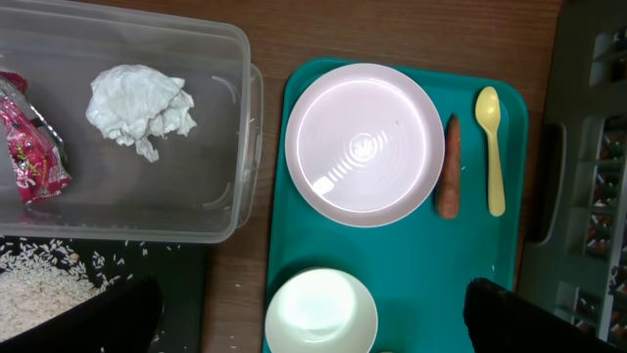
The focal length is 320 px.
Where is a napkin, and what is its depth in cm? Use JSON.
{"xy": [139, 106], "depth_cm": 31.1}
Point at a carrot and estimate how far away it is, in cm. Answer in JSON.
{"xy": [450, 168], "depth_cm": 37.7}
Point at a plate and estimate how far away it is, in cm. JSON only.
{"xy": [364, 144], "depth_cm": 38.1}
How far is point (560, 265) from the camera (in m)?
0.36
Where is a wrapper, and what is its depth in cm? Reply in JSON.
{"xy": [35, 152], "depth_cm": 30.2}
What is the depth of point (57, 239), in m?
0.34
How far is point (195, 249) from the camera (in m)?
0.36
